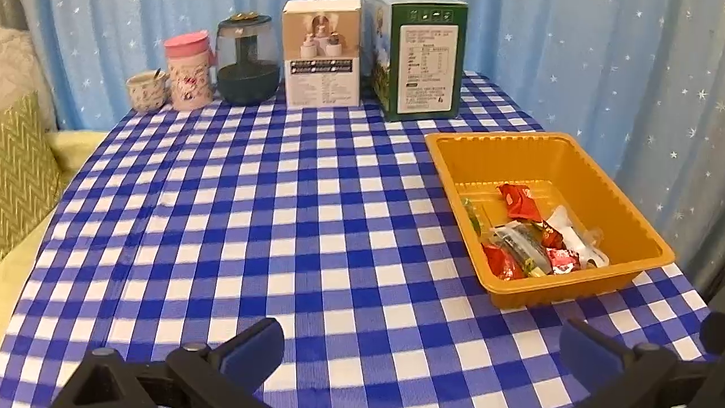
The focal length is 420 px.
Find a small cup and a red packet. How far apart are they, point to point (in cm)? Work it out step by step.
Small cup: at (145, 92), depth ≈ 66.3 cm
Red packet: at (520, 200), depth ≈ 50.3 cm
Difference in the image plane ≈ 68.9 cm
Depth difference = 66.3 − 50.3 = 16.0 cm
Distance = √(difference in the image plane² + depth difference²) = √(68.9² + 16.0²) = 70.7 cm
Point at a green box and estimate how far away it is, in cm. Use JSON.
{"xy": [421, 52], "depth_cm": 62.8}
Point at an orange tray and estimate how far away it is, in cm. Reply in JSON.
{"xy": [632, 222], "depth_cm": 42.8}
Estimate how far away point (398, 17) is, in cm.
58.4
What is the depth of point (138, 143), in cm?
59.5
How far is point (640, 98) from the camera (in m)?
1.028
